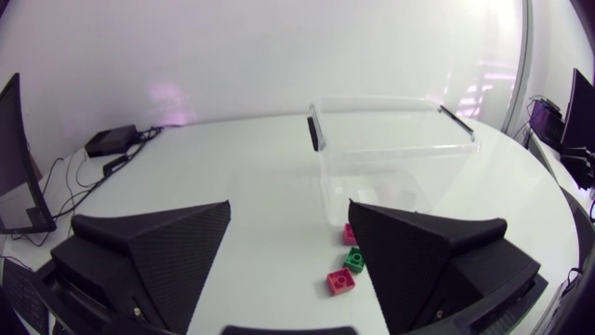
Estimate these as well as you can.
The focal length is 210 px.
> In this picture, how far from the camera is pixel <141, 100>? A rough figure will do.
~63 cm
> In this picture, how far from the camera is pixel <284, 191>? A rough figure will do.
~43 cm
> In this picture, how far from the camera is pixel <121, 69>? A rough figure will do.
~55 cm
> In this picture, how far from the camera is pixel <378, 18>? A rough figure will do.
~56 cm
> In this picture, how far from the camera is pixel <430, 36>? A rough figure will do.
~59 cm
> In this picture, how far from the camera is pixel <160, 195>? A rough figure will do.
~42 cm
